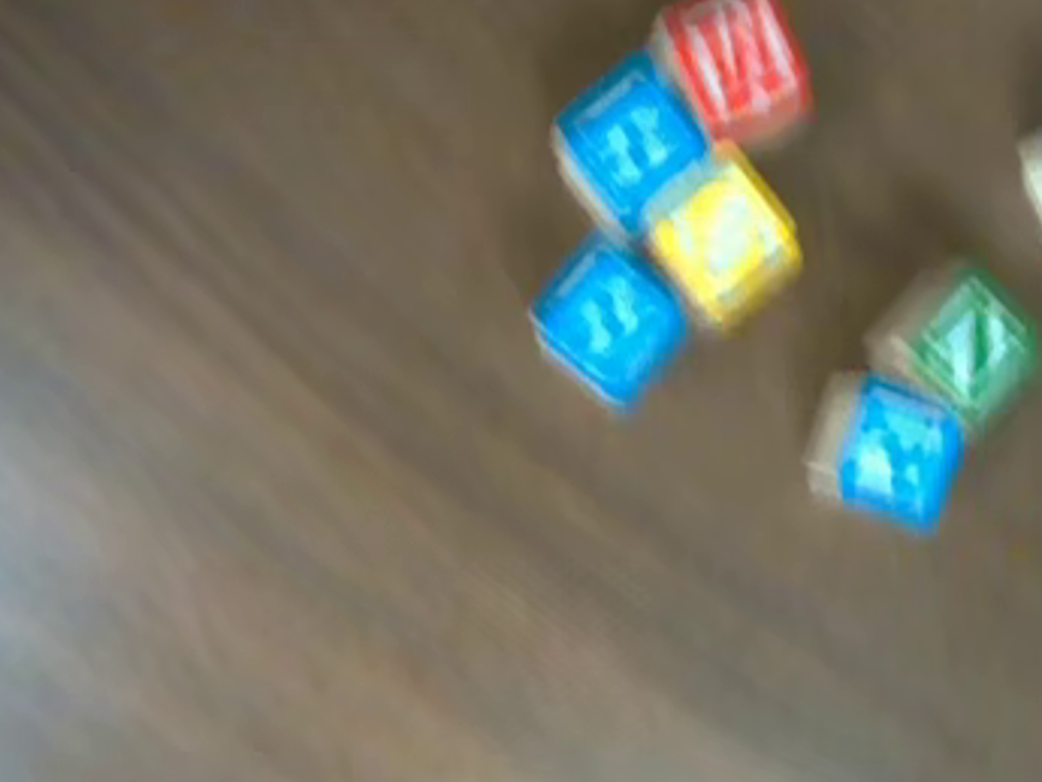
| the blue block near (901, 457) width, estimated | 3.2 centimetres |
| the blue-topped block near (632, 140) physical width | 3.5 centimetres |
| the blue block near (901, 457) camera depth | 27.5 centimetres |
